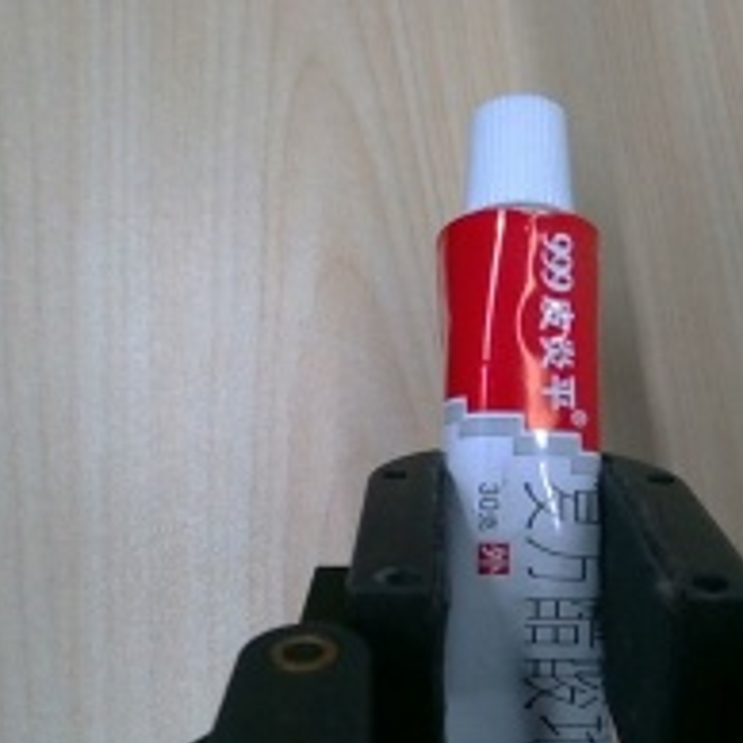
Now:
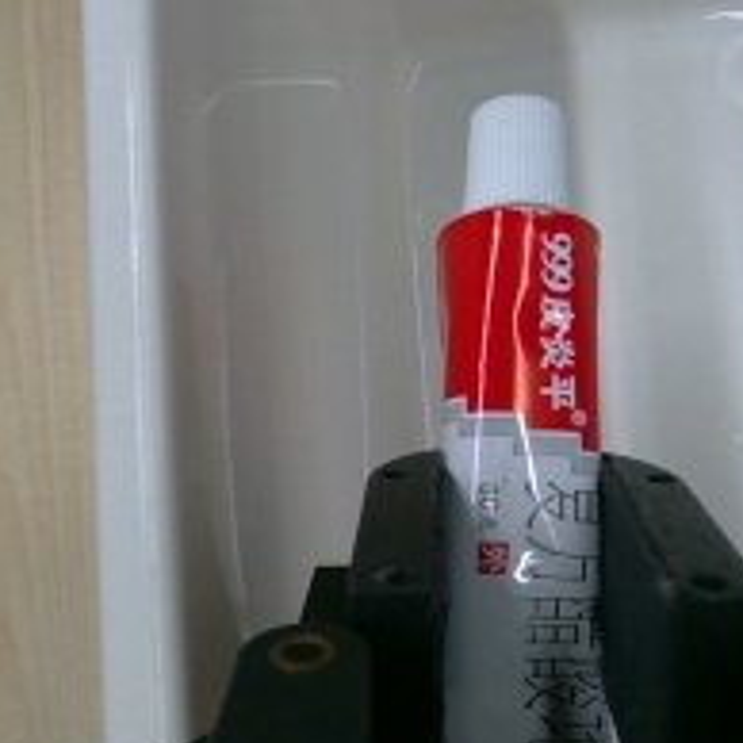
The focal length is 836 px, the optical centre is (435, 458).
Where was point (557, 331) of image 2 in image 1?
moved
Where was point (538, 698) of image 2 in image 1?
moved
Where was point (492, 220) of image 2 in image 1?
moved
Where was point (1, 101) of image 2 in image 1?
out of view
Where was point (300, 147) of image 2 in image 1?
out of view
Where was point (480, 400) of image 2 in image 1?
moved
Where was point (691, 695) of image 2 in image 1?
on the gripper
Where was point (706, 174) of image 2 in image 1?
out of view
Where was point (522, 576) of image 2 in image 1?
moved
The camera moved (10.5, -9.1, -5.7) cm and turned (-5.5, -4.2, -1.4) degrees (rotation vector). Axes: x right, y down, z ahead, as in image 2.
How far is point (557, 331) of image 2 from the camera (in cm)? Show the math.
Same point in image 1: it moved, so can't triangulate
Estimated depth ~ 9.6 cm
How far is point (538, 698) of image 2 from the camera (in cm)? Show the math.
Same point in image 1: it moved, so can't triangulate
Estimated depth ~ 8.2 cm
